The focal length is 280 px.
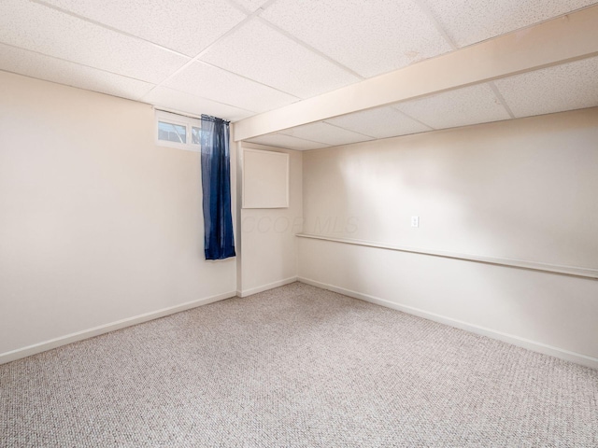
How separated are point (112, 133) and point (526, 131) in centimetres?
387

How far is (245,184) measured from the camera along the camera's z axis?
374 cm

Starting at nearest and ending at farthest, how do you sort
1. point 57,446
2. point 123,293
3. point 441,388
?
1. point 57,446
2. point 441,388
3. point 123,293

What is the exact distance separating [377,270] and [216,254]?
2022 mm

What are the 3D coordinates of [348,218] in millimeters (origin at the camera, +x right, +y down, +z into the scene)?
(693, -73, 3998)

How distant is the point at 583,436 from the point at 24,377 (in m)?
3.69

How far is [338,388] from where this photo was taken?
2.01 metres

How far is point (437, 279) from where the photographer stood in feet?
10.1

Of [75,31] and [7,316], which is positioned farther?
[7,316]

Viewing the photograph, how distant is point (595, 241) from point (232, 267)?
3.67 metres

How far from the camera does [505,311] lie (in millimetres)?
2650

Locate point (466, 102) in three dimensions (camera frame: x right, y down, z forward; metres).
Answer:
(1.31, -0.95, 2.21)

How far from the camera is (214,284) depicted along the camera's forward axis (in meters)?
3.64

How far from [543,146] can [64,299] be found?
4.49m

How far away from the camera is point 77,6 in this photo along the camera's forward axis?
146cm

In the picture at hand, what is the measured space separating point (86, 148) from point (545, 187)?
4.15 metres

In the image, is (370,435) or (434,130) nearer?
(370,435)

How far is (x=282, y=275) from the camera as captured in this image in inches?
172

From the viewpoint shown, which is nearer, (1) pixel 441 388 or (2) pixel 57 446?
(2) pixel 57 446

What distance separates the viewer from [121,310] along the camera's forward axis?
289 cm

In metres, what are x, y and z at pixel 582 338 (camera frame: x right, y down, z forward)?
(2.29, 0.93, 2.29)

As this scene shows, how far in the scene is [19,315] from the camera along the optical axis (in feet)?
7.70

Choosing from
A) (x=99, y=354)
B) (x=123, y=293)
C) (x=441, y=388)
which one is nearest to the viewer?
(x=441, y=388)
